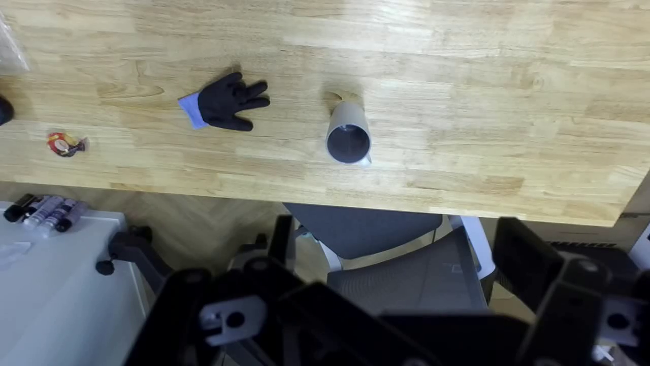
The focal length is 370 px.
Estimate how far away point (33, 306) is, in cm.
138.3
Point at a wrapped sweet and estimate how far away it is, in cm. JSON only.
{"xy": [65, 144], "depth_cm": 85.5}
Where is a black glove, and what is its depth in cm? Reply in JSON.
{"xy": [229, 104], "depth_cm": 76.9}
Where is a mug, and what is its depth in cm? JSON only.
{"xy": [350, 135], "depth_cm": 78.6}
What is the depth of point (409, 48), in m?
0.708
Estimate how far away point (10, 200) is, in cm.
187.3
